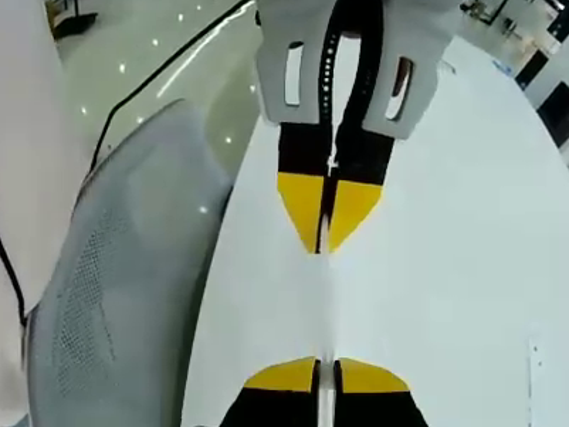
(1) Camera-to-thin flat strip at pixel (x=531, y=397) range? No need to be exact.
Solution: 13 inches
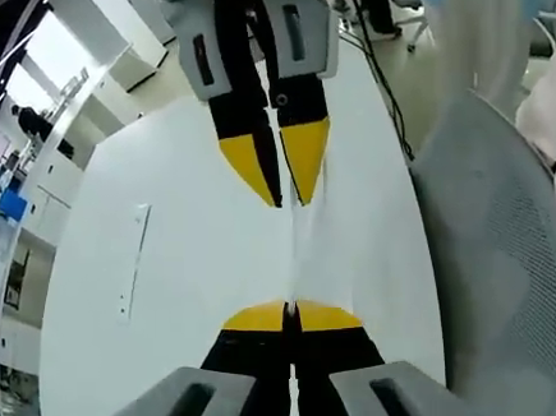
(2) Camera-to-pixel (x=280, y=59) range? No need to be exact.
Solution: 4 inches
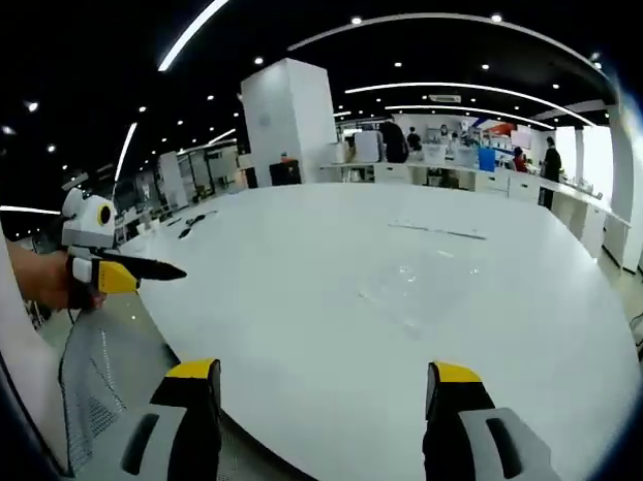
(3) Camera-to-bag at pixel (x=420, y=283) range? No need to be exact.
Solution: 13 inches
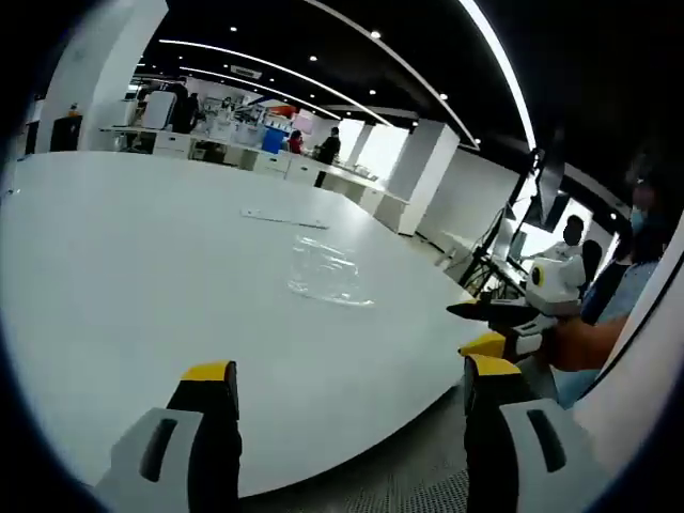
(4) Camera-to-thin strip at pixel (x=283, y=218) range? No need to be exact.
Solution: 26 inches
